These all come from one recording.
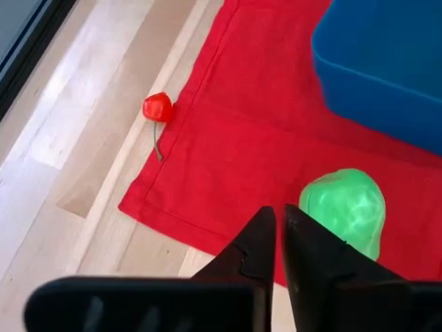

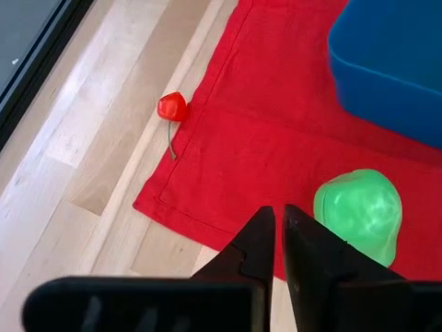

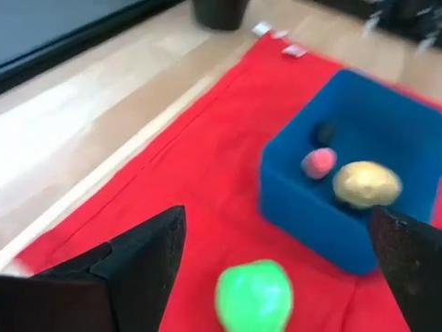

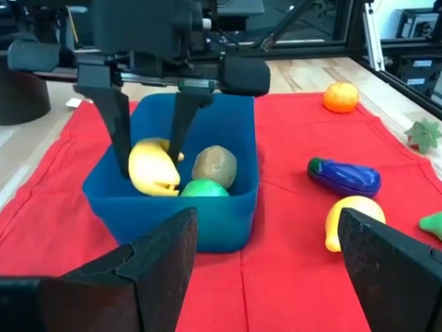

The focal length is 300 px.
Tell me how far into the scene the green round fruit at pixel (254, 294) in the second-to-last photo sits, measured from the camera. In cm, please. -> The depth is 17.8 cm.
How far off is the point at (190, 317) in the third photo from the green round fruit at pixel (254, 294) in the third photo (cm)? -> roughly 5.3 cm
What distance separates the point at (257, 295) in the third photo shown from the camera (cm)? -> 17.7 cm or so.
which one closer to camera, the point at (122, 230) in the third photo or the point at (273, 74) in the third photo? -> The nearer one is the point at (122, 230) in the third photo.
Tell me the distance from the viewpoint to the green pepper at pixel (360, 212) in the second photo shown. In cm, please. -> Approximately 15.5 cm.
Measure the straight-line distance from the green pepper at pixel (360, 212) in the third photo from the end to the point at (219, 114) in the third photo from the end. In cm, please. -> That's roughly 13.8 cm.
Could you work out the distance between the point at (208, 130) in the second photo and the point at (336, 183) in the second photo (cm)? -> Roughly 11.5 cm.
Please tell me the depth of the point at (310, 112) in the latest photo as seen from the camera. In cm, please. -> 44.5 cm from the camera.
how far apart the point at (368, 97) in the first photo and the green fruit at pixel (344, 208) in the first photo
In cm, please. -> About 6.9 cm apart.
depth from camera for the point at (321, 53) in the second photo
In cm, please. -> Depth: 24.2 cm.
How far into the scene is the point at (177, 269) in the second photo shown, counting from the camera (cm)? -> The point at (177, 269) in the second photo shown sits about 21.4 cm away.
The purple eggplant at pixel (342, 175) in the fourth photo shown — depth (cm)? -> Close to 27.7 cm.
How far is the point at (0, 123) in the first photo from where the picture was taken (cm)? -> Close to 30.3 cm.
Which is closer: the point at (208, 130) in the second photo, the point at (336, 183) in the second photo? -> The point at (336, 183) in the second photo is closer.
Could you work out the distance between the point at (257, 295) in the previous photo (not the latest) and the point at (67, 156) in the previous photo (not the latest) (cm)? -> Somewhere around 19.9 cm.
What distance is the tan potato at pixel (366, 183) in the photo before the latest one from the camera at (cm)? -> It's about 25.5 cm away.
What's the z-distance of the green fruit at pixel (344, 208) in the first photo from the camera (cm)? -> Somewhere near 15.8 cm.
